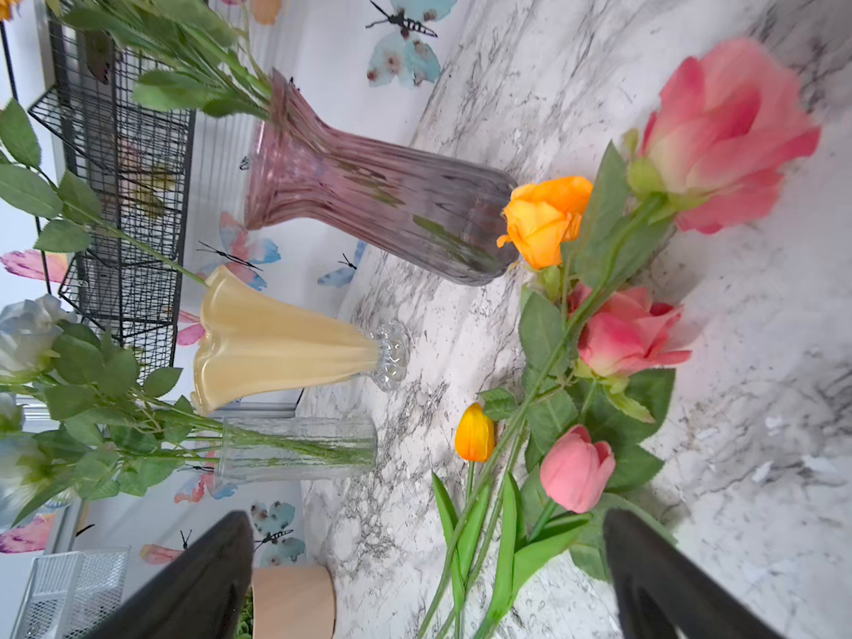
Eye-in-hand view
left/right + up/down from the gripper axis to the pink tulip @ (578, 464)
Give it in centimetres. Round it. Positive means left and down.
(-9, 8)
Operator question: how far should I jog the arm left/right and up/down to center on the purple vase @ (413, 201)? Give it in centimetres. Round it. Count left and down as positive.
(1, -4)
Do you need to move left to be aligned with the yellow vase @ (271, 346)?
Yes.
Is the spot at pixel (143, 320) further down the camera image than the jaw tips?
No.
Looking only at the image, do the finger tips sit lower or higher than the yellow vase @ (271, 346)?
Lower.
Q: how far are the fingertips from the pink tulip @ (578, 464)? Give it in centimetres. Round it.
15
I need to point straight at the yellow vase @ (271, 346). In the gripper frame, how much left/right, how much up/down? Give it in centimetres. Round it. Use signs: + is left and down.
(15, 9)
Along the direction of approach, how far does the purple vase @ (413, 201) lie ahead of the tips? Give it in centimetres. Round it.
23
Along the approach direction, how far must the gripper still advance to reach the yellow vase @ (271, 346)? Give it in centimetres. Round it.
26
